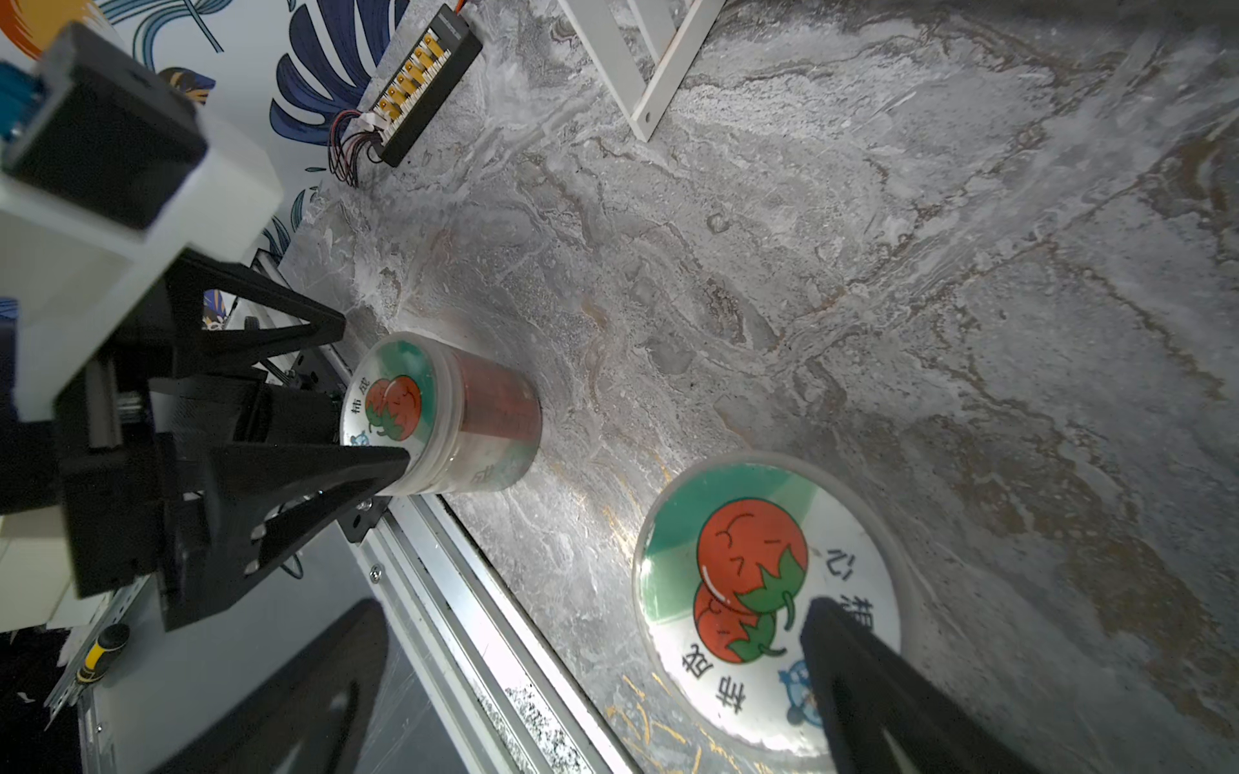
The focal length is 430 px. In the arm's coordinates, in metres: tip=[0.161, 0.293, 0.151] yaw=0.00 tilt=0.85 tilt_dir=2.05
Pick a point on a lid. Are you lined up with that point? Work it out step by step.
Lid: at (755, 541)
Spot straight below the gripper: (682, 585)
Gap right in the image ≈ 0.025 m
Gap up in the image ≈ 0.014 m
Image right, in the arm's axes = (cos(yaw), sin(yaw)) = (cos(0.00), sin(0.00)) = (1.000, 0.000)
Image up, in the arm's axes = (-sin(yaw), cos(yaw)) = (0.000, 1.000)
Move = gap right * image right + gap up * image up = 0.025 * (1.000, 0.000) + 0.014 * (0.000, 1.000) = (0.025, 0.014) m
Goal = tip + move = (0.161, 0.293) + (0.025, 0.014) = (0.186, 0.307) m
Distance to move = sqrt(0.025^2 + 0.014^2) = 0.029 m
Lined up (within 0.02 m)? 0.029 >= 0.02, so no
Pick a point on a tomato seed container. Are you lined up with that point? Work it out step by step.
Tomato seed container: at (436, 401)
Spot straight below the gripper: (682, 585)
Gap right in the image ≈ -0.121 m
Gap up in the image ≈ 0.070 m
Image right, in the arm's axes = (cos(yaw), sin(yaw)) = (cos(0.00), sin(0.00)) = (1.000, 0.000)
Image up, in the arm's axes = (-sin(yaw), cos(yaw)) = (0.000, 1.000)
Move = gap right * image right + gap up * image up = -0.121 * (1.000, 0.000) + 0.070 * (0.000, 1.000) = (-0.121, 0.070) m
Goal = tip + move = (0.161, 0.293) + (-0.121, 0.070) = (0.040, 0.363) m
Distance to move = sqrt((-0.121)^2 + 0.070^2) = 0.140 m
Lined up (within 0.02 m)? 0.140 >= 0.02, so no
